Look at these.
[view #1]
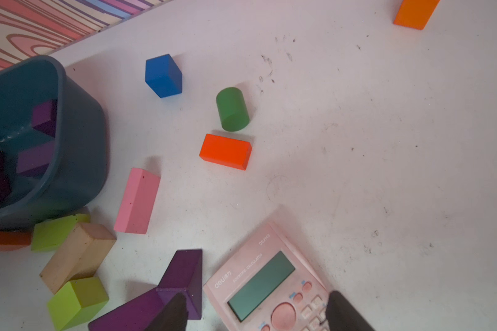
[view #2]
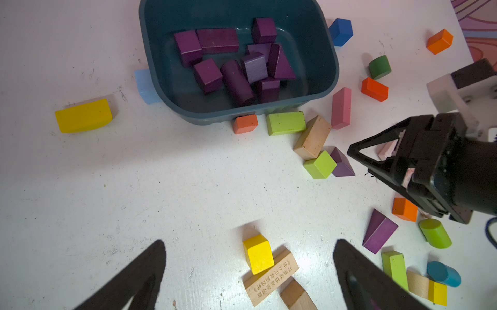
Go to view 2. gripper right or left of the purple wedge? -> Left
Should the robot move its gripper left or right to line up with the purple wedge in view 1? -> Left
